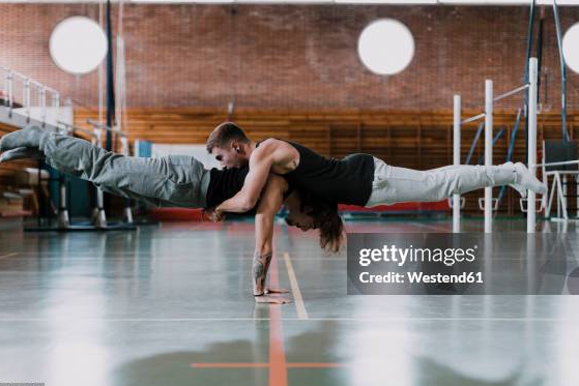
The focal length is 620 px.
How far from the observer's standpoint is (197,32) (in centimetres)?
1394

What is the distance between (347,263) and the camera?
15.1 ft

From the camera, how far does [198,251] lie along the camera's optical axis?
5.60 m

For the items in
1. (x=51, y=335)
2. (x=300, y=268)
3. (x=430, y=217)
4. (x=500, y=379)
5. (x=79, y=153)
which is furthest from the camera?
(x=430, y=217)

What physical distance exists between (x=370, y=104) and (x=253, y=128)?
8.93ft

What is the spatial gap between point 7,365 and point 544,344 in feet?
5.62

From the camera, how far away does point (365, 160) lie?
114 inches

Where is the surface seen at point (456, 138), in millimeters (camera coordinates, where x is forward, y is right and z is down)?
(7198, 1941, -639)

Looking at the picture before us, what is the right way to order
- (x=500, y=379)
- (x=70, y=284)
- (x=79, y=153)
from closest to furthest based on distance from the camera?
(x=500, y=379)
(x=79, y=153)
(x=70, y=284)

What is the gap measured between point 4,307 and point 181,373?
1379mm

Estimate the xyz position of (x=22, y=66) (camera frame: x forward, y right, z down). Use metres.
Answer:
(13.60, -5.87, -2.78)

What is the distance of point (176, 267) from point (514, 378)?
3028 mm

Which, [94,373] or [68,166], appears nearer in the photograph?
[94,373]

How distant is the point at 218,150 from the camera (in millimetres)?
2807

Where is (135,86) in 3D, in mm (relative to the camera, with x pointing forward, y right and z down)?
(13919, -3472, -2400)

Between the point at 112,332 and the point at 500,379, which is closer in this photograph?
the point at 500,379

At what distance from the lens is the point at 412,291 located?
326 centimetres

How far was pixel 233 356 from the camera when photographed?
6.39ft

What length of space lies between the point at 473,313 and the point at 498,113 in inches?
488

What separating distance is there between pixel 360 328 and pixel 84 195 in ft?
39.0

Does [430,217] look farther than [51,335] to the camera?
Yes

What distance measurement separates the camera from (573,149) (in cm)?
880

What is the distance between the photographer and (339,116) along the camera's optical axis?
1405 cm
